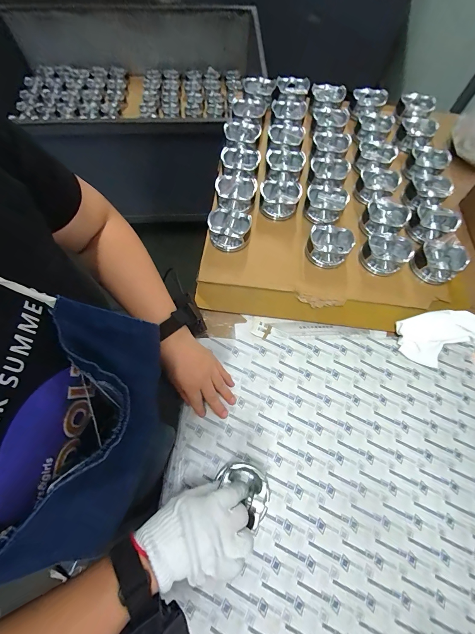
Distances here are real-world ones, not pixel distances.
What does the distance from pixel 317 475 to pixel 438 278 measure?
0.415 meters

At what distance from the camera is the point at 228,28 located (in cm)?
128.0

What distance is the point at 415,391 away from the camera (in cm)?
46.0

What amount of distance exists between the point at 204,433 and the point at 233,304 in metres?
0.230

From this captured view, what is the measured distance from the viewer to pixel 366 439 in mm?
427

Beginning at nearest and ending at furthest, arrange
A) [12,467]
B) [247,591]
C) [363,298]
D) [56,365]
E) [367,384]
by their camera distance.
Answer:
[12,467], [56,365], [247,591], [367,384], [363,298]

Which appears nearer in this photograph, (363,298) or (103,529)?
(103,529)

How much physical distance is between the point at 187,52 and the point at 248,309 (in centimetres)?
159.4

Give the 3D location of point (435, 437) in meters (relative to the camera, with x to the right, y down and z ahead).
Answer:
(0.309, 0.187, 0.435)

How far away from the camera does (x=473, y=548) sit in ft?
1.255

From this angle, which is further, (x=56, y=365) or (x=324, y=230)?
(x=324, y=230)

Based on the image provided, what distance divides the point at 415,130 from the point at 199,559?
0.903m

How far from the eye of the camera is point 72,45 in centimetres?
131.8

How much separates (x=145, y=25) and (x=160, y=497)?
1.912 m

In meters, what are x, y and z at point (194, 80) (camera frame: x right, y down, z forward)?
(-0.210, -1.149, 1.354)

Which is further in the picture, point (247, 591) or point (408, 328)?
point (408, 328)

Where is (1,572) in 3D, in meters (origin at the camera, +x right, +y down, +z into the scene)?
(-0.142, 0.153, 0.167)

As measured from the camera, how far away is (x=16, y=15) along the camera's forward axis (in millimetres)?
1219

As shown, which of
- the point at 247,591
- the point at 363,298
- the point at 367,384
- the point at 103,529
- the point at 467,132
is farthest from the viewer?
the point at 467,132

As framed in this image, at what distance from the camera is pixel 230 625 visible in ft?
1.132

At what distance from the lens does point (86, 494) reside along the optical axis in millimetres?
224

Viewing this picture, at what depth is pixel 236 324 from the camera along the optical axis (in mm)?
509

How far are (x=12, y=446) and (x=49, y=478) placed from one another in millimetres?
38
